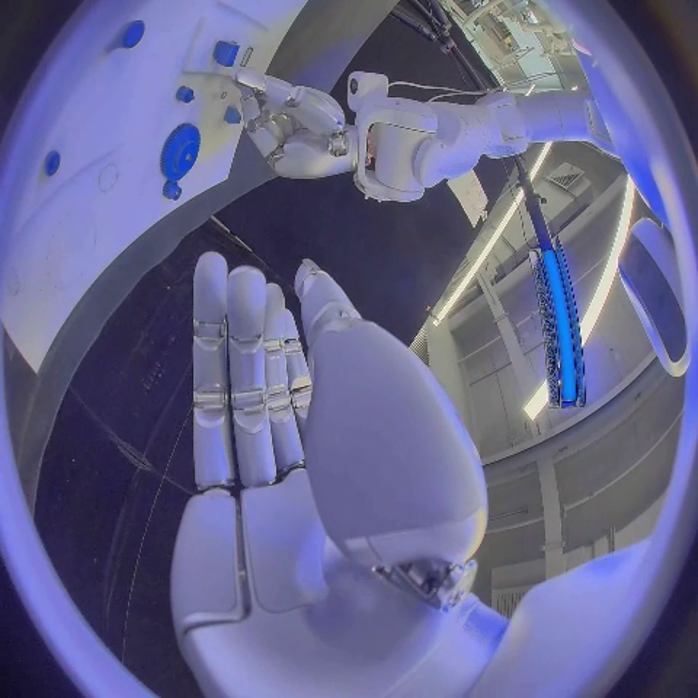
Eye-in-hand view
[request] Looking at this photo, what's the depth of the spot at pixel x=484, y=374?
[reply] It's 2391 millimeters away.
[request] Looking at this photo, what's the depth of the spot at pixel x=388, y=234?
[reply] It's 987 millimeters away.
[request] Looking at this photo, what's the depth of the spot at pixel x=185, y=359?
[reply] It's 600 millimeters away.
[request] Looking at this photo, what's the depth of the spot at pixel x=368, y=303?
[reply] It's 1132 millimeters away.
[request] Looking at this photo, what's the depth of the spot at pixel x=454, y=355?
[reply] It's 2691 millimeters away.
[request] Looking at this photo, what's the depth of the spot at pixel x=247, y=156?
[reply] It's 310 millimeters away.
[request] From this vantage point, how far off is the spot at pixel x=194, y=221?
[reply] 272 millimeters.
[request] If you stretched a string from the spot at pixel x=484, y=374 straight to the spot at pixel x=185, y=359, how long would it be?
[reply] roughly 3213 millimeters
